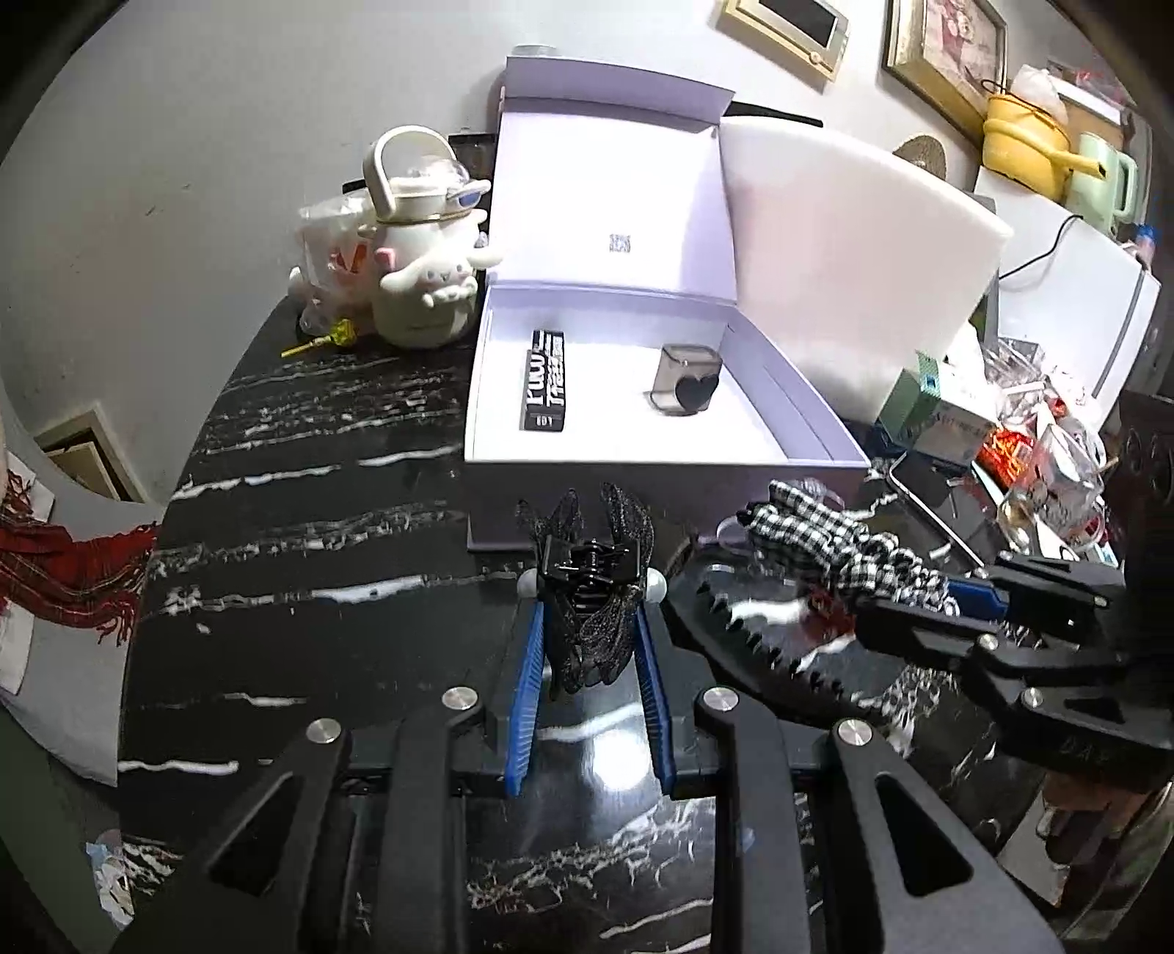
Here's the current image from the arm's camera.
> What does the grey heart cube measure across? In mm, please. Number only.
45
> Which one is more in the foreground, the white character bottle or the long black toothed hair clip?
long black toothed hair clip
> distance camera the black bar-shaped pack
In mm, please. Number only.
301
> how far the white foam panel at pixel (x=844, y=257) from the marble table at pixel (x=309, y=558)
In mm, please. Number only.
437
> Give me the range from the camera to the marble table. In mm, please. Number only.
204
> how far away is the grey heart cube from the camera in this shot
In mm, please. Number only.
304
